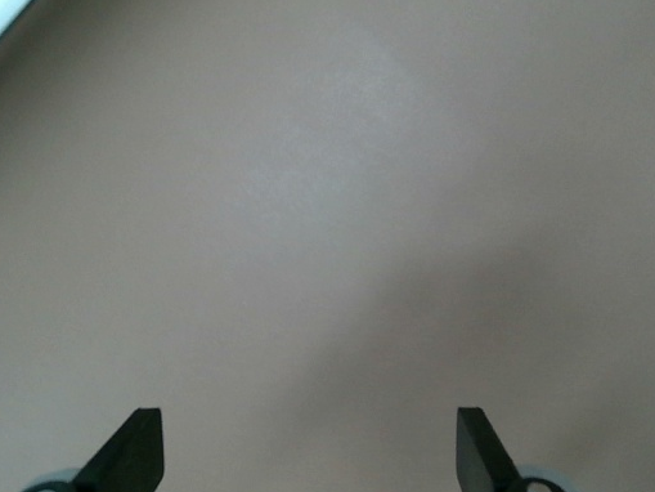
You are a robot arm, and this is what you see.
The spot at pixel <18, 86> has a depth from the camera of 48.6 centimeters.
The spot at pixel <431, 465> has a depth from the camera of 48.4 centimeters.
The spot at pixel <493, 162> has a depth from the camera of 45.9 centimeters.
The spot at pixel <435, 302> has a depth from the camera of 47.3 centimeters.
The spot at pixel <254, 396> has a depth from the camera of 49.3 centimeters.
